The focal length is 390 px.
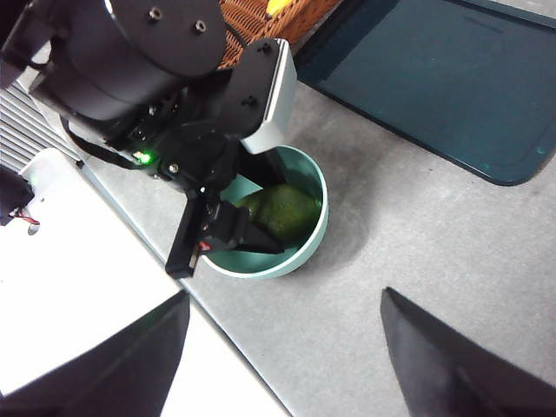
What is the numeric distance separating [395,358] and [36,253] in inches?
18.60

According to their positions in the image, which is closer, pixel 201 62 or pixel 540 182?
pixel 201 62

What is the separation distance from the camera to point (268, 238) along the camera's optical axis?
0.993 ft

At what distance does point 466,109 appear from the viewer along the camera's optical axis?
34.6cm

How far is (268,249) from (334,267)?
63mm

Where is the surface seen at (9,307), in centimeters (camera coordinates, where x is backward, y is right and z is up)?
(-44.0, -31.0, -11.2)

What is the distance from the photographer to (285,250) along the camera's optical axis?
334 millimetres

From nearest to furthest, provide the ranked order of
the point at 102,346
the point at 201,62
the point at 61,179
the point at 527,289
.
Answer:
the point at 102,346
the point at 201,62
the point at 527,289
the point at 61,179

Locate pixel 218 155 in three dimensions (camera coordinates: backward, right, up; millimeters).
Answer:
(-258, -44, 35)

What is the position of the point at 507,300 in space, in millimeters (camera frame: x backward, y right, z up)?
(-283, 160, -67)

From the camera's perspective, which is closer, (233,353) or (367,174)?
(233,353)

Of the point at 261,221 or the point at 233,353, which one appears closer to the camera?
the point at 261,221

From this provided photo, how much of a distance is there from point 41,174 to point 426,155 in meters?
0.469

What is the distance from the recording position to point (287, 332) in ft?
1.070

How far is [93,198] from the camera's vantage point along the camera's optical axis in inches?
18.14

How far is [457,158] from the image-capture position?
33.0cm

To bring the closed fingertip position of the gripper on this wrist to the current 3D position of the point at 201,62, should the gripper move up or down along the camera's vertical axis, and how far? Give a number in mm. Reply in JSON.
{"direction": "up", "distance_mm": 97}

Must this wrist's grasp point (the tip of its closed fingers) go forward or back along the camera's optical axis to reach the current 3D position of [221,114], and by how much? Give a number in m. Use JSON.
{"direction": "forward", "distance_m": 0.095}

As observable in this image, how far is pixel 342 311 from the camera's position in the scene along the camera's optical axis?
1.044 feet

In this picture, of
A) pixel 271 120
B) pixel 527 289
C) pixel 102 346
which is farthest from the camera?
pixel 527 289

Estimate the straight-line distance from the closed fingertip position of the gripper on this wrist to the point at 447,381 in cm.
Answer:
5.4

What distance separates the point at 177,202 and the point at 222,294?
0.390ft

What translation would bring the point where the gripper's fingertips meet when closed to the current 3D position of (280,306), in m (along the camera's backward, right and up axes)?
(-0.214, -0.005, -0.056)

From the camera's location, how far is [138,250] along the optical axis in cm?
41.0

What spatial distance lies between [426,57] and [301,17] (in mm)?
137

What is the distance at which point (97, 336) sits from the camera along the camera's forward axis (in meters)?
0.385

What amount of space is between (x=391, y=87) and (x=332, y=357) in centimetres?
25.5
